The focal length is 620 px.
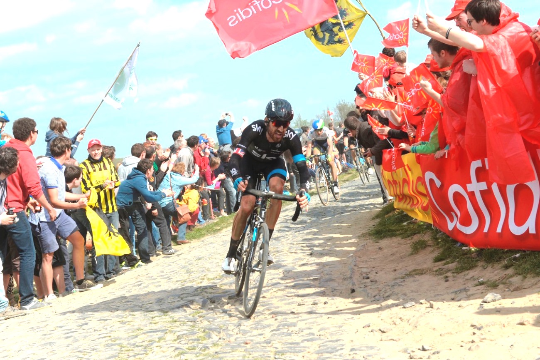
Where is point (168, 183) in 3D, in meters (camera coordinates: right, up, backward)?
(-2.36, -0.09, -14.23)

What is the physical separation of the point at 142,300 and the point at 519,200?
17.2ft

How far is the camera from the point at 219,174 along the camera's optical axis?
1872cm

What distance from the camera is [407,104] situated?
349 inches

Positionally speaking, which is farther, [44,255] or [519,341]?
[44,255]

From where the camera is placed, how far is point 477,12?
5.36 meters

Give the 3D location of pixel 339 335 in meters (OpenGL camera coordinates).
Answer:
(0.63, -1.41, -5.59)

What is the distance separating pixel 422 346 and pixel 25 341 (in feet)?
15.4

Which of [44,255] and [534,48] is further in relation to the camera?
[44,255]

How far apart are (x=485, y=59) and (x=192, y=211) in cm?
1085

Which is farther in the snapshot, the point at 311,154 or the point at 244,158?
the point at 311,154

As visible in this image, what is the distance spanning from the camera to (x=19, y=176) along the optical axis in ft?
30.2

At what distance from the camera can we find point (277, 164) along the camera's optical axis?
25.2 feet

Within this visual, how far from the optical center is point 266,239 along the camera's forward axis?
6719 mm

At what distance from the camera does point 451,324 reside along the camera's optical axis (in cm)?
519

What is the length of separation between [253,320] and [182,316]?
1.05 m

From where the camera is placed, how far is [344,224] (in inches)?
480

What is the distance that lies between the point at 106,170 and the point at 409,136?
566cm

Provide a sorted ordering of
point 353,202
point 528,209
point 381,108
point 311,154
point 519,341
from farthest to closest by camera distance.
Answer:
point 311,154
point 353,202
point 381,108
point 528,209
point 519,341

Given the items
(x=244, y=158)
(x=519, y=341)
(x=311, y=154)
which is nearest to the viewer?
(x=519, y=341)

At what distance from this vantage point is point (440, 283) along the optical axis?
6.48 metres

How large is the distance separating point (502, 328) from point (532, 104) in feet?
6.22

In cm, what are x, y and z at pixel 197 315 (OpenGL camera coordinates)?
(-85, -159, -721)
